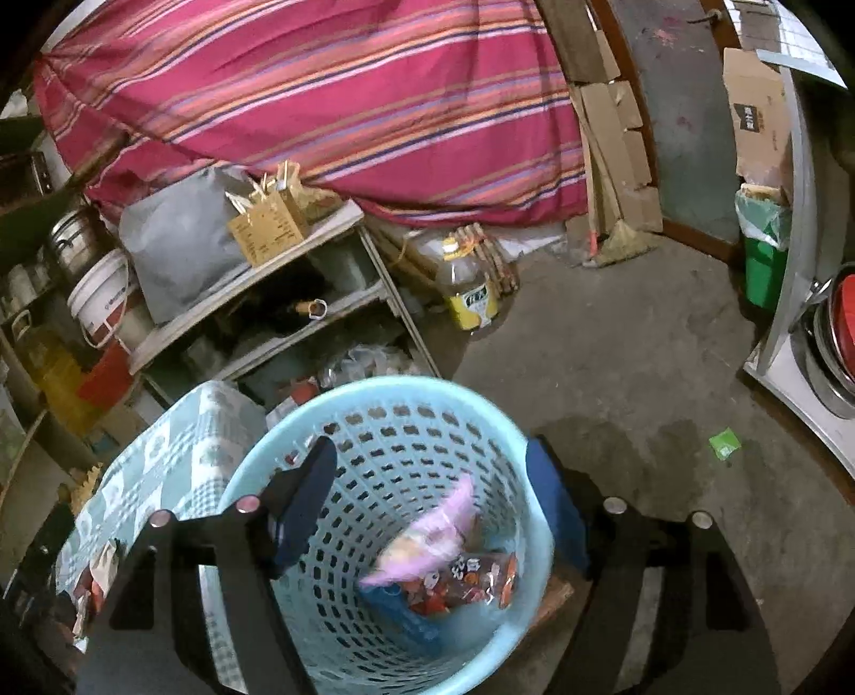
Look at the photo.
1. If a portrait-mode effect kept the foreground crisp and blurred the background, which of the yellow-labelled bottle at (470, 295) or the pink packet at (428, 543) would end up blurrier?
the yellow-labelled bottle
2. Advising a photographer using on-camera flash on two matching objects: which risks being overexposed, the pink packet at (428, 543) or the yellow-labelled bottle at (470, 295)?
the pink packet
